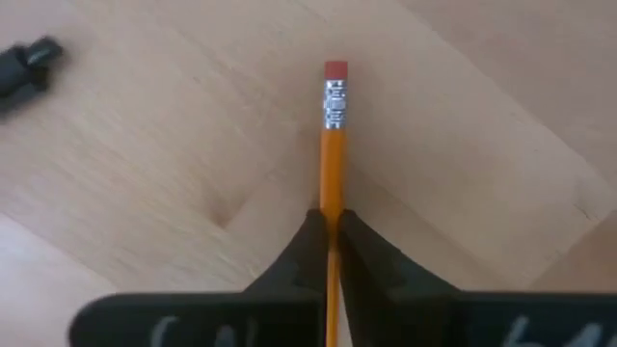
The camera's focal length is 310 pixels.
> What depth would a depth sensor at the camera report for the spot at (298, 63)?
About 7.7 centimeters from the camera.
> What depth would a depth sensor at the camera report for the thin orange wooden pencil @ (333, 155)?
About 8.1 centimeters from the camera.
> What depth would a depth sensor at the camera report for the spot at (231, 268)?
About 9.5 centimeters from the camera.
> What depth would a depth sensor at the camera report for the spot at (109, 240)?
About 9.2 centimeters from the camera.
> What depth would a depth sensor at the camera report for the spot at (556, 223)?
About 9.2 centimeters from the camera.
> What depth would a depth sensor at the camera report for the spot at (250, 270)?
About 9.5 centimeters from the camera.
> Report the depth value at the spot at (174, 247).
Looks like 9.3 centimeters.
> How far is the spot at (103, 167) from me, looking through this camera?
About 8.6 centimeters.
